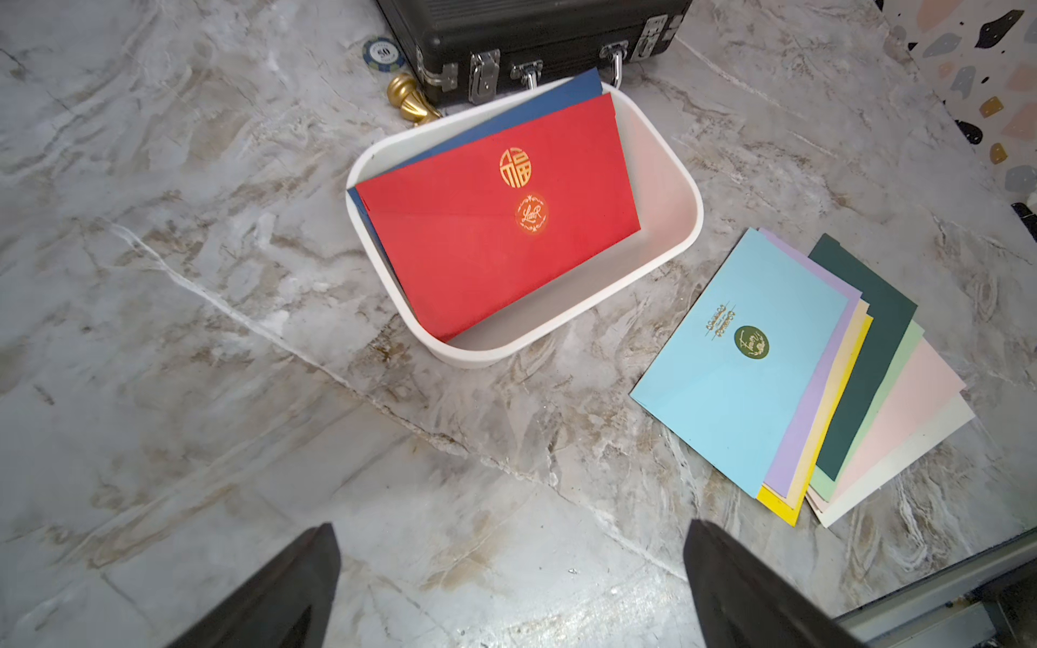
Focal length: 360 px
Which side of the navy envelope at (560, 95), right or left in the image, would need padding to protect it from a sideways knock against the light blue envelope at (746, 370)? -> right
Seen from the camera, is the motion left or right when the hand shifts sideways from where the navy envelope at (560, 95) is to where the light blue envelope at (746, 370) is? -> right
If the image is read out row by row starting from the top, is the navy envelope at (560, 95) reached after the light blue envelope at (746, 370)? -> no
